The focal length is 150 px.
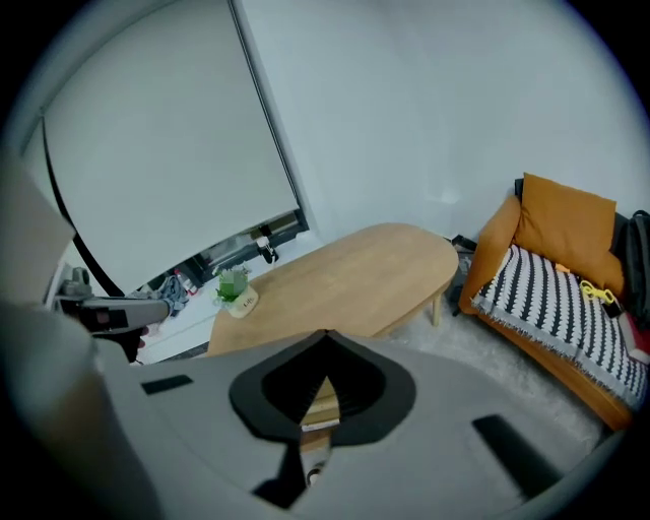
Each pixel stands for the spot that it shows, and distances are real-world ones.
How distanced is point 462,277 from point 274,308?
3.092ft

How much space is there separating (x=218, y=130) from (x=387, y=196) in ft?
3.446

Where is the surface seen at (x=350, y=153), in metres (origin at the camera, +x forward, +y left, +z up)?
(0.728, -0.128, 0.544)

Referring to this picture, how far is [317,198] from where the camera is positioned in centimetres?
77.6

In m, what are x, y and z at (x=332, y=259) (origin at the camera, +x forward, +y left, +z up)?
(0.650, -0.025, -0.016)

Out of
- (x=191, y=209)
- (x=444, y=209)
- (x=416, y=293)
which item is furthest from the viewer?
(x=444, y=209)

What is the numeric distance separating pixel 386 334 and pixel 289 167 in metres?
0.891

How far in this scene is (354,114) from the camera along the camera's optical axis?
2.083ft

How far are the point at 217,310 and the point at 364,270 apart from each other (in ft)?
2.833

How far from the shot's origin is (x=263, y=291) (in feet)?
1.956

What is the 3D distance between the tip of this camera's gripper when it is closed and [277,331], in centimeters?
38.7

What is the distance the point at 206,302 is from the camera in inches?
31.70

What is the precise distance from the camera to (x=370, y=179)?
0.827 m

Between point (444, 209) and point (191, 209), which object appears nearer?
point (191, 209)

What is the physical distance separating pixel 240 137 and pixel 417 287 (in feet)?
3.393

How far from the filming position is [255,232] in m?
1.234

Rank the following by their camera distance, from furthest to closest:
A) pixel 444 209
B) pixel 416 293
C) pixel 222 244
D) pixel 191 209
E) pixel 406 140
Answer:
1. pixel 222 244
2. pixel 444 209
3. pixel 406 140
4. pixel 191 209
5. pixel 416 293

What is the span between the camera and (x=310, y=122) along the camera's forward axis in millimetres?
595

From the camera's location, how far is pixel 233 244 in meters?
1.146

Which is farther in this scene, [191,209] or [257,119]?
[191,209]

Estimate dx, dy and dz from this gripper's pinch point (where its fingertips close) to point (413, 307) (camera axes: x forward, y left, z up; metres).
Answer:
(0.258, -0.238, -0.084)

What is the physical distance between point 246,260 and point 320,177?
78.3 cm

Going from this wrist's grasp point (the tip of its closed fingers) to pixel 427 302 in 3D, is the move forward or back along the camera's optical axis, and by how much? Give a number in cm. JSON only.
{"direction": "forward", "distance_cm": 29.0}

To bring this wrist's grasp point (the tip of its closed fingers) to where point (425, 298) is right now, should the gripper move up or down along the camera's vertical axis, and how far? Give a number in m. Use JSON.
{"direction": "down", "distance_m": 0.063}

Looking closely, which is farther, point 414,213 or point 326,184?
point 414,213

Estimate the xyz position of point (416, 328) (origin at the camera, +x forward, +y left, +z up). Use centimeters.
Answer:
(69.9, -47.5, -38.5)

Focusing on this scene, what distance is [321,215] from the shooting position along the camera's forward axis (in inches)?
32.39
